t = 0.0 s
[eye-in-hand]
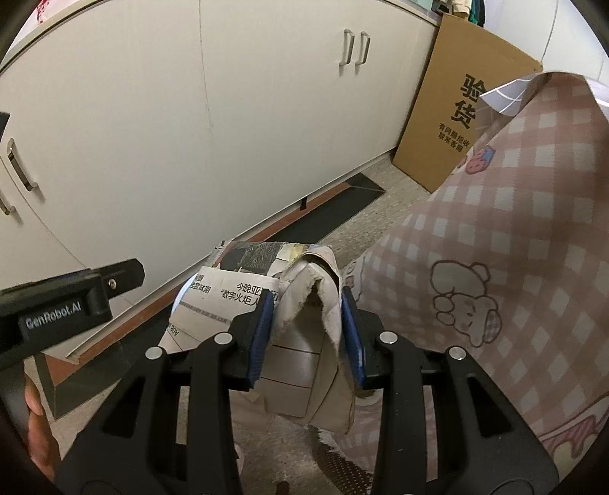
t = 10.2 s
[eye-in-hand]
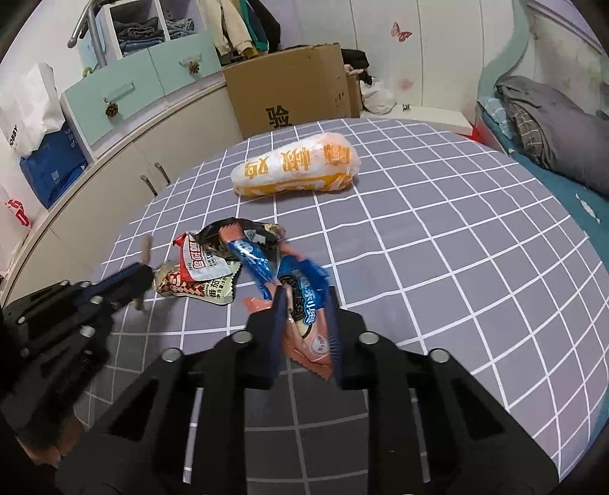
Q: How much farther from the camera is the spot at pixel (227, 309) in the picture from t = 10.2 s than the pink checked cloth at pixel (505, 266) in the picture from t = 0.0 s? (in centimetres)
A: 5.8 cm
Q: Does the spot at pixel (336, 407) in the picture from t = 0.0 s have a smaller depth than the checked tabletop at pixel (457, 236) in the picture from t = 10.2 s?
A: yes
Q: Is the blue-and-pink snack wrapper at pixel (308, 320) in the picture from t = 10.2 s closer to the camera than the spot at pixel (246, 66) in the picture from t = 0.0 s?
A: yes
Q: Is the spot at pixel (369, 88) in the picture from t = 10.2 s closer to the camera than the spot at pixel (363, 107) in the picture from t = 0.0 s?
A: no
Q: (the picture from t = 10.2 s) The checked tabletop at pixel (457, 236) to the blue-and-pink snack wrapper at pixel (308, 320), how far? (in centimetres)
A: about 12.9 cm
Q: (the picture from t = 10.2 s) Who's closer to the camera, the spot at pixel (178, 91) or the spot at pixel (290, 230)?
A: the spot at pixel (290, 230)
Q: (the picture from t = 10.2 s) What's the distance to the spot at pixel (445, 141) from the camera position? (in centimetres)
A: about 25.5 cm
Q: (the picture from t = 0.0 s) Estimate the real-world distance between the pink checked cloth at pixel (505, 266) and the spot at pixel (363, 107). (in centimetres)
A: about 73.1 cm
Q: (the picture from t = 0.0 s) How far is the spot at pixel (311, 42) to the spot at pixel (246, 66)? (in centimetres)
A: about 16.2 cm
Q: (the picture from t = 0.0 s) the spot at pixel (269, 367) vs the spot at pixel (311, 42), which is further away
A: the spot at pixel (311, 42)
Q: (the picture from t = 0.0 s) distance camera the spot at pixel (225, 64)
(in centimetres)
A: about 30.9 cm
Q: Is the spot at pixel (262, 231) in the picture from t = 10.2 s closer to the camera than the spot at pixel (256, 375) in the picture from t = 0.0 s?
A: no
